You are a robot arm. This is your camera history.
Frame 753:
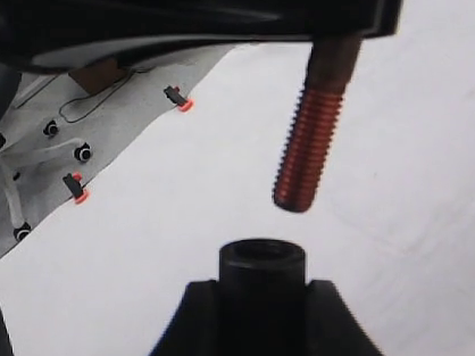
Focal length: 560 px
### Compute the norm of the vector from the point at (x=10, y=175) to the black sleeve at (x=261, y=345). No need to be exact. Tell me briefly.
7 feet or so.

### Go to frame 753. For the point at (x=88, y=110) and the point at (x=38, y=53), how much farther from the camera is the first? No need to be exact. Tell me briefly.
Around 7 feet deeper.

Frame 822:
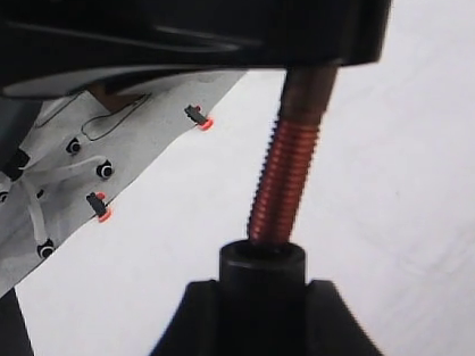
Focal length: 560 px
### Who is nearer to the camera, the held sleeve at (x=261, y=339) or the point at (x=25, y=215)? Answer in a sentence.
That would be the held sleeve at (x=261, y=339).

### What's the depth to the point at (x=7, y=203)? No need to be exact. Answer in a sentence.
The point at (x=7, y=203) sits about 8 feet away.

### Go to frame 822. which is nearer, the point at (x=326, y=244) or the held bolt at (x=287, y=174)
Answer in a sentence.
The held bolt at (x=287, y=174) is nearer the lens.

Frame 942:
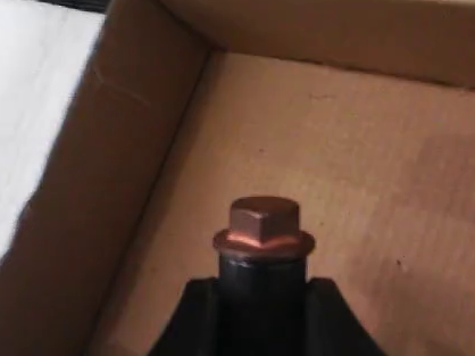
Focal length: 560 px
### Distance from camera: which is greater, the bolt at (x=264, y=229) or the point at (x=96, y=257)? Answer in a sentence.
It would be the point at (x=96, y=257).

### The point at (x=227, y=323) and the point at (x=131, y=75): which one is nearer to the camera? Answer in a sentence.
The point at (x=227, y=323) is the nearer one.

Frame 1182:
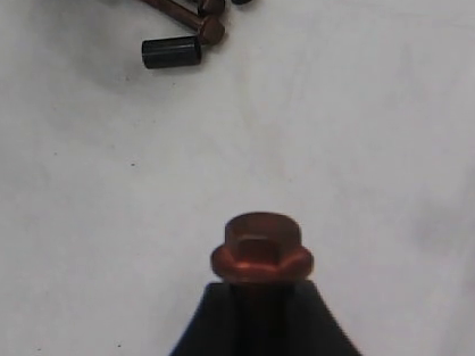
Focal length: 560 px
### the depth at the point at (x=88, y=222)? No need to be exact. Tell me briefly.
1 foot.

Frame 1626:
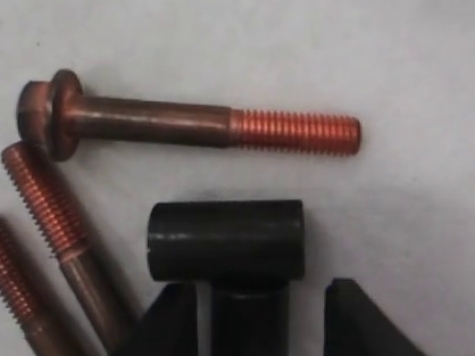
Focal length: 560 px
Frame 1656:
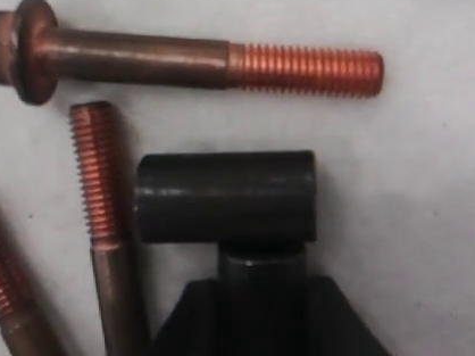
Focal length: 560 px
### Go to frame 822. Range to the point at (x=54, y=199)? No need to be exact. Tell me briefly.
Roughly 7 feet from the viewpoint.

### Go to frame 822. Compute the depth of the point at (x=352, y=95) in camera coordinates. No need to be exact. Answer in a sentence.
The point at (x=352, y=95) sits about 2 feet away.

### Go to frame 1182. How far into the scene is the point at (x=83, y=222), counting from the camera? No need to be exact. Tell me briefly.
Approximately 1 foot.

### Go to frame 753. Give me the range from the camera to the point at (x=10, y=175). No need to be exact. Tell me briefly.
7 feet.

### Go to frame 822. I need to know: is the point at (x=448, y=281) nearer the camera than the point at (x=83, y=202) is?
Yes.

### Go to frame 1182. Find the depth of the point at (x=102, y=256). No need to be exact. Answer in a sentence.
The depth is 1 foot.

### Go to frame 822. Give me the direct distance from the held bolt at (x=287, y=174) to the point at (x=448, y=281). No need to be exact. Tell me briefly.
roughly 1 foot

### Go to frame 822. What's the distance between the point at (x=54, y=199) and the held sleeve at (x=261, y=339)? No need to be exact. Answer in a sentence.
It's about 7 feet.

